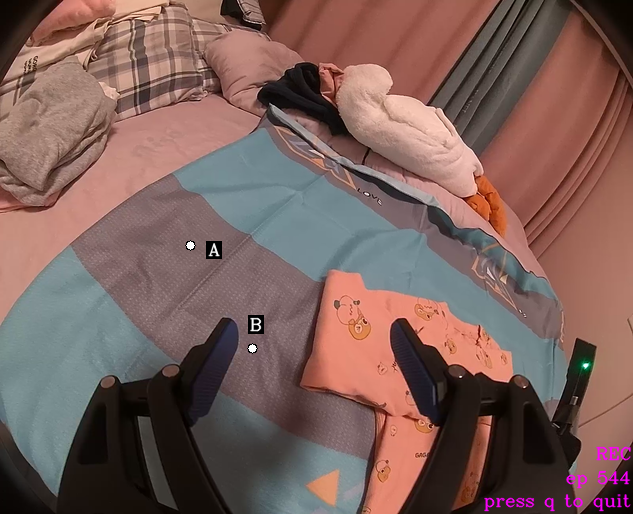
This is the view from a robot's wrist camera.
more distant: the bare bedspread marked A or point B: the bare bedspread marked A
